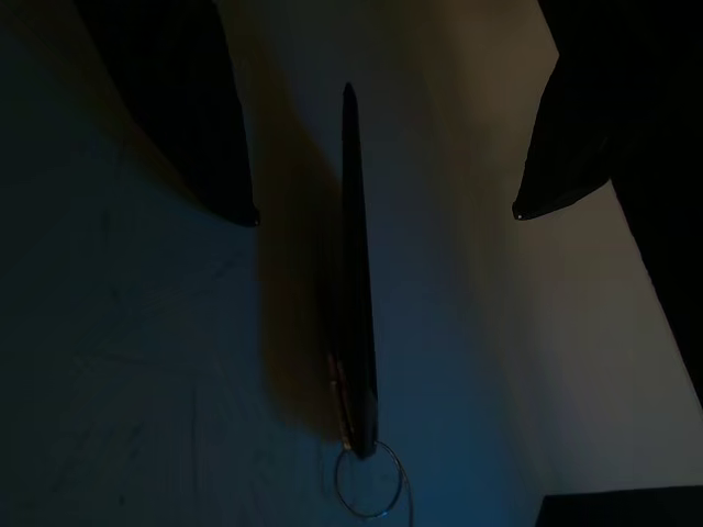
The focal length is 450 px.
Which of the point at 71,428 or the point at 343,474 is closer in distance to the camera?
the point at 71,428

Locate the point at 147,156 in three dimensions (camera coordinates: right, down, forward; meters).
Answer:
(-0.036, -0.018, 0.079)

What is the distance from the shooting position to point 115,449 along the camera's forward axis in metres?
0.07

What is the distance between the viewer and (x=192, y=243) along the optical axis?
0.09 m

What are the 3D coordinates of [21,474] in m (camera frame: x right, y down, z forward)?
(-0.045, 0.029, 0.061)

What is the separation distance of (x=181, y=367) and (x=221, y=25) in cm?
5.9

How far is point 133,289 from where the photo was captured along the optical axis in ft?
0.27

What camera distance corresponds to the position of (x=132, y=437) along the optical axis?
6.7 cm

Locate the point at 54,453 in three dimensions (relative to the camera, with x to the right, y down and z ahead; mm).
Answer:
(-41, 27, 61)

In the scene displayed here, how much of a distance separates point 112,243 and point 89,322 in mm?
18

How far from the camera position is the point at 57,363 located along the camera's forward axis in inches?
2.51

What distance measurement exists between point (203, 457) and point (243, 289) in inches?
1.31

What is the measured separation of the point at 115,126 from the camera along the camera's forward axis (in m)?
0.08

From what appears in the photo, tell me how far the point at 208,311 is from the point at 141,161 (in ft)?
0.10

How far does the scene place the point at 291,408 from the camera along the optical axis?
0.297ft

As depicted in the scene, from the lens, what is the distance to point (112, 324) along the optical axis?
0.229 ft

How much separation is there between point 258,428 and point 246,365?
1.3 cm

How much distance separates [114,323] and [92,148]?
0.03 metres

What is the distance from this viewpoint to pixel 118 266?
0.08 m

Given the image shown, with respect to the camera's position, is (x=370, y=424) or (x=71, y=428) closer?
(x=71, y=428)
